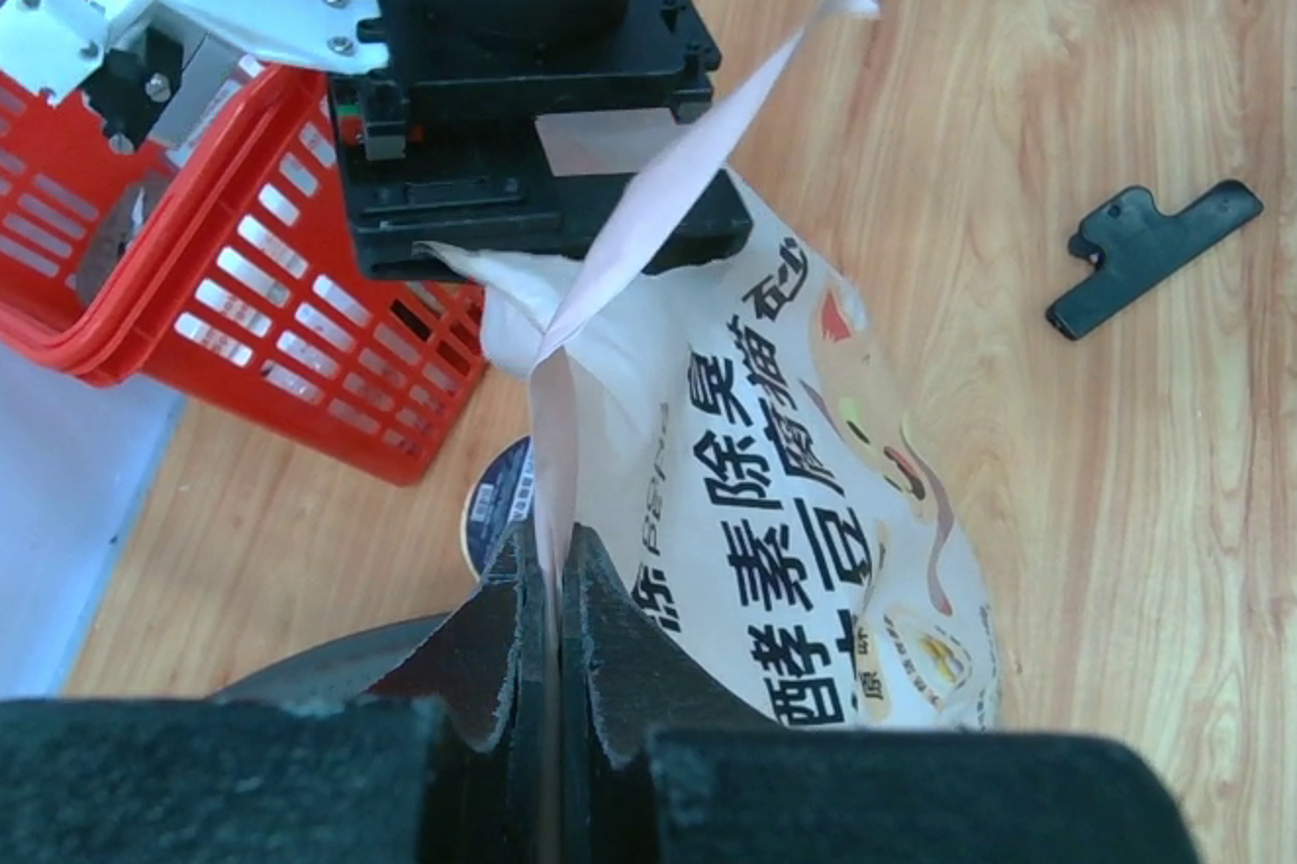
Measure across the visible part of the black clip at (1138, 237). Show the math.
Real size ≈ 4.4 cm
Opposite edges: (1111, 198), (1166, 277)
Size in the image = √((1166 − 1111)² + (277 − 198)²) = 96 px
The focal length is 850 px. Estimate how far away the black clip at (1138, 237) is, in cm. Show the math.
Depth = focal length × real size / size in the image = 850 × 4.4 / 96 = 39.0 cm
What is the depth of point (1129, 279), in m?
0.388
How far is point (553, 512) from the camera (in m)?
0.140
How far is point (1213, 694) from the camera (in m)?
0.322
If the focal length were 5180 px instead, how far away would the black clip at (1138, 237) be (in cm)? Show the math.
Depth = focal length × real size / size in the image = 5180 × 4.4 / 96 = 237.4 cm
